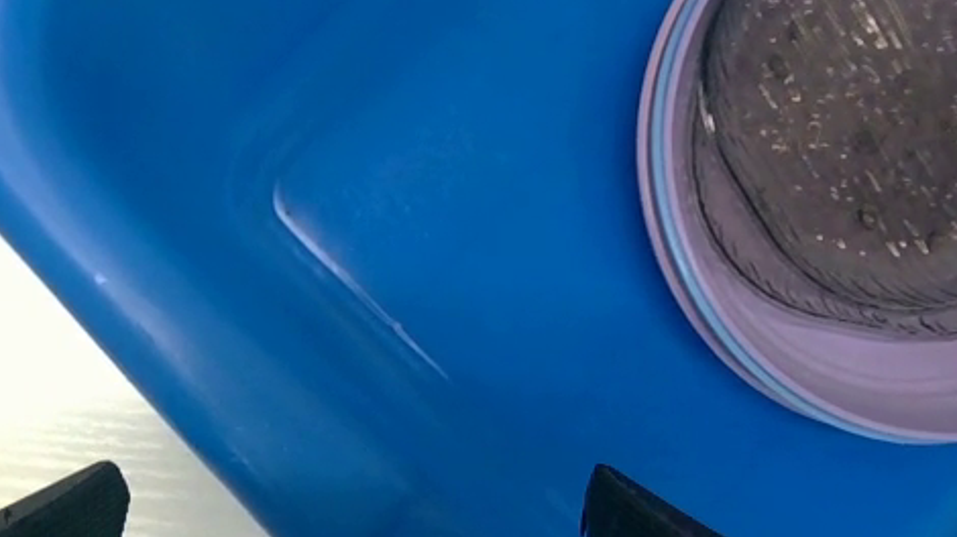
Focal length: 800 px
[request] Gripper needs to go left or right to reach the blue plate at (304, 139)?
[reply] left
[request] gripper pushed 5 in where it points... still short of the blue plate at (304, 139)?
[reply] yes
